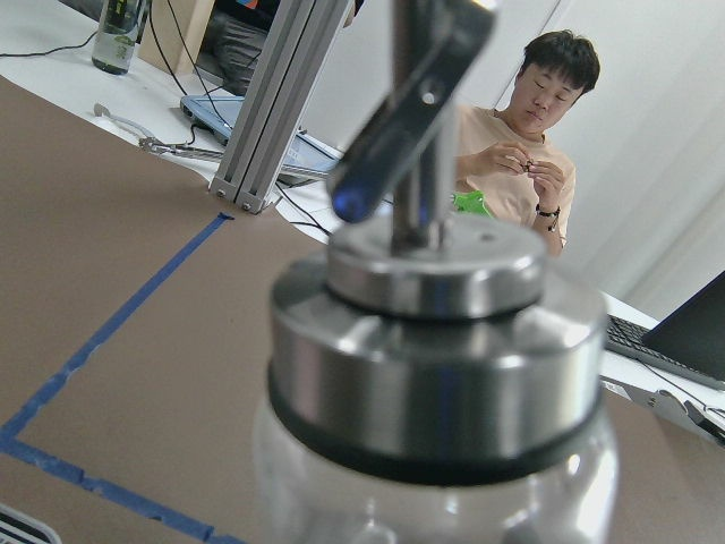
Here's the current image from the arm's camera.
What's the range from the camera to the surface at (359, 326) in cm?
=> about 18.0 cm
Which object, the surface at (522, 206) or the surface at (683, 485), has more distance to the camera?
=> the surface at (522, 206)
How far from the camera would you say the surface at (40, 274) is in cm?
=> about 40.2 cm
What's the range from the camera to the surface at (477, 315) in cm?
=> about 18.7 cm
From where the camera stands, is the surface at (246, 124) or the surface at (437, 390) closer?
=> the surface at (437, 390)
If you stretched a string from the surface at (359, 326) straight to the surface at (477, 315), how long would it be in cm?
=> about 4.3 cm
Q: distance between the surface at (246, 124) and the surface at (522, 206) in cm?
=> about 108.4 cm
Please give distance of the surface at (40, 274) from the surface at (683, 485). Measure in cm.
=> about 68.3 cm
